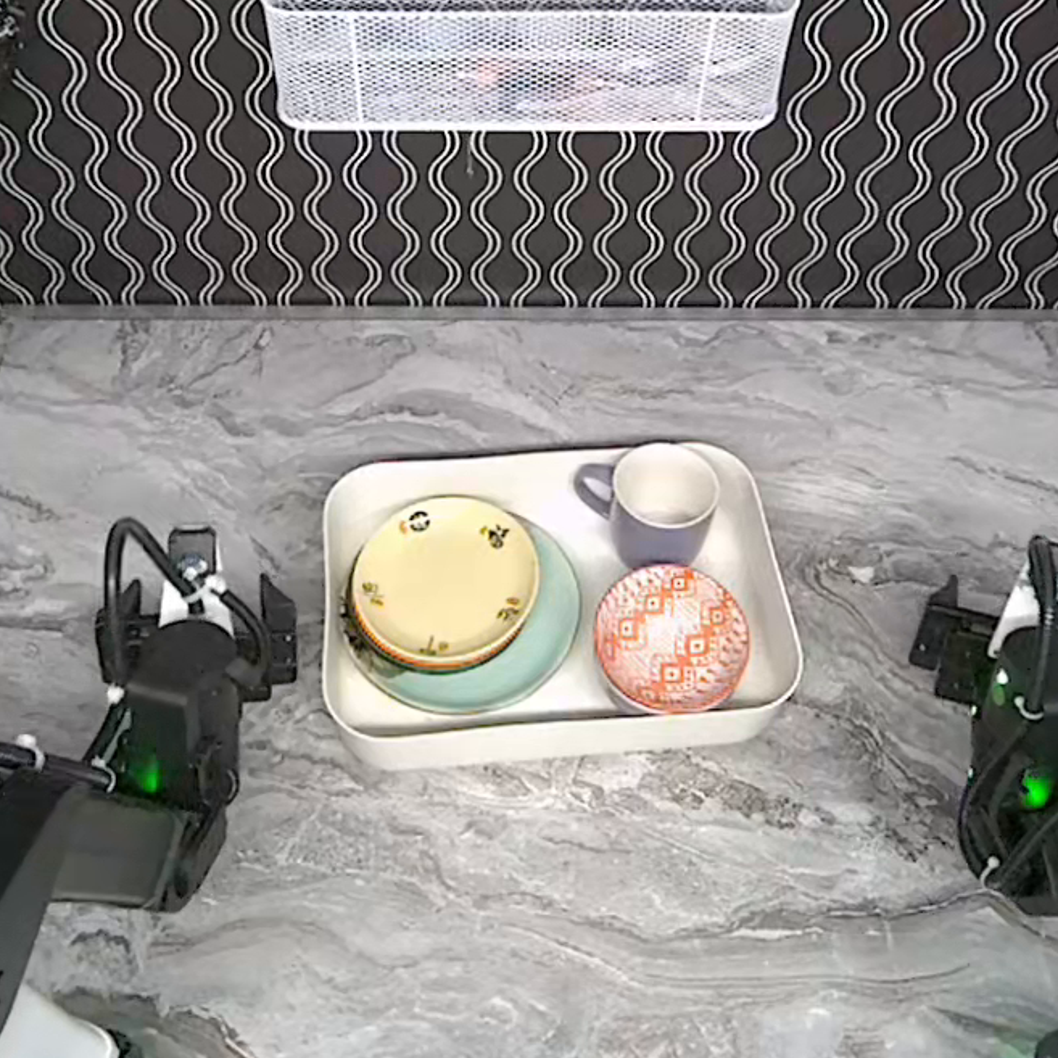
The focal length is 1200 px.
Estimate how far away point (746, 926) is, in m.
0.853
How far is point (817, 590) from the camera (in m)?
1.028
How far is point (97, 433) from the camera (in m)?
1.133
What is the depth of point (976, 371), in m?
1.190
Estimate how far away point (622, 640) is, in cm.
94.0
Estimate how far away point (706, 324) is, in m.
1.226
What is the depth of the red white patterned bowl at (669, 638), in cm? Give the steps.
Actual size ≈ 11.7 cm
Edge pixels: (615, 584), (723, 692)
Apparent size = sqrt((723 - 615)^2 + (692 - 584)^2) = 153 px
Depth = focal length * actual size / apparent size = 1200 * 11.7 / 153 = 91.8 cm
